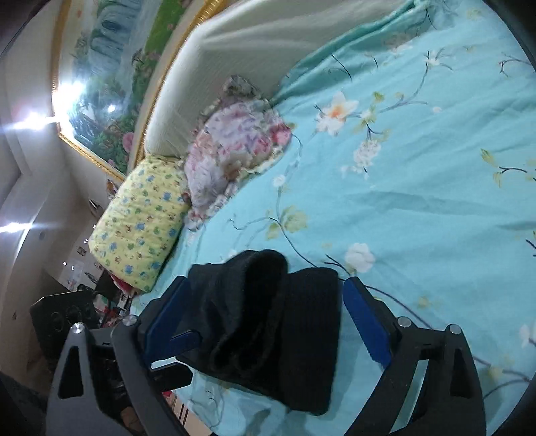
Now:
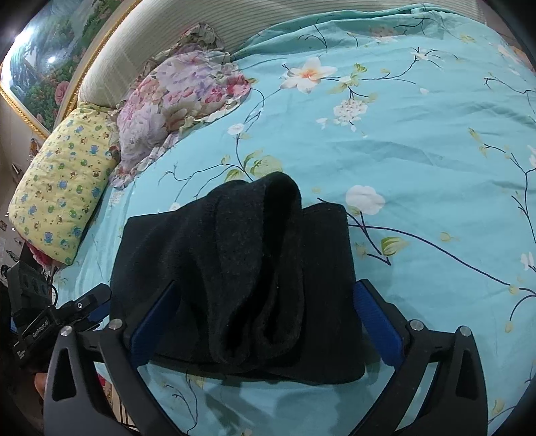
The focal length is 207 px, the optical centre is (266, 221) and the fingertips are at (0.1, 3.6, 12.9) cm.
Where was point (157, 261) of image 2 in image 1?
[199, 305]
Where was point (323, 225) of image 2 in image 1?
[300, 288]
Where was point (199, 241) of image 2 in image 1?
[215, 296]
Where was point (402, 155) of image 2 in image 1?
[403, 205]
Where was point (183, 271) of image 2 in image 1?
[209, 313]
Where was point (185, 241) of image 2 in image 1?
[210, 294]
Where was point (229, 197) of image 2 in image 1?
[232, 269]
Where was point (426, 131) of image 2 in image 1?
[432, 169]
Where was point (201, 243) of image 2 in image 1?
[216, 298]
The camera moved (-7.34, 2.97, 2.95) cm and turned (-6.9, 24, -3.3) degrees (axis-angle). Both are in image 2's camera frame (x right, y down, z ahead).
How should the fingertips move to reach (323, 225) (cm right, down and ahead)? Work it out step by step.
In image 1: (300, 288)
Lens distortion: small
Corrected for the turn = (300, 288) rotated by (6.9, -24, 3.3) degrees = (209, 262)
Parallax in x = 209 − 323 = -114 px
Pixels from centre = 209 − 266 = -57 px
Depth = (focal length × move right − pixels from centre × move ahead) ÷ parallax = (207 × (-7.34) − (-57) × 2.95) ÷ (-114) = (-1519.38 − (-168.15)) ÷ (-114) = -1351.23 ÷ (-114) = 11.9 cm
Right of the camera ≈ 3.4 cm
Down from the camera ≈ 0.2 cm
Offset = (right, down, depth) − fingertips = (3.4, 0.2, 11.9) − (0.1, 3.6, 12.9) = (3.3, -3.4, -1.0) cm
Between the fingers? no
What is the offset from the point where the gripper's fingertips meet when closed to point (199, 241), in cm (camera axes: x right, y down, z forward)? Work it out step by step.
In image 1: (215, 296)
Lens distortion: small
Corrected for the turn = (215, 296) rotated by (6.9, -24, 3.3) degrees = (105, 276)
Parallax in x = 105 − 199 = -94 px
Pixels from centre = 105 − 266 = -161 px
Depth = (focal length × move right − pixels from centre × move ahead) ÷ parallax = (207 × (-7.34) − (-161) × 2.95) ÷ (-94) = (-1519.38 − (-474.95)) ÷ (-94) = -1044.43 ÷ (-94) = 11.1 cm
Right of the camera ≈ -3.8 cm
Down from the camera ≈ 1.1 cm
Offset = (right, down, depth) − fingertips = (-3.8, 1.1, 11.1) − (0.1, 3.6, 12.9) = (-3.9, -2.5, -1.8) cm
Between the fingers? no
